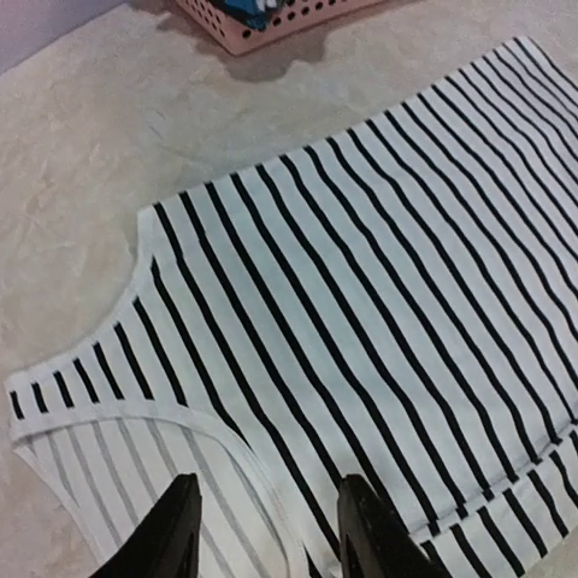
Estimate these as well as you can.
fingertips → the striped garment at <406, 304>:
17 cm
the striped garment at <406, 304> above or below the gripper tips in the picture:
above
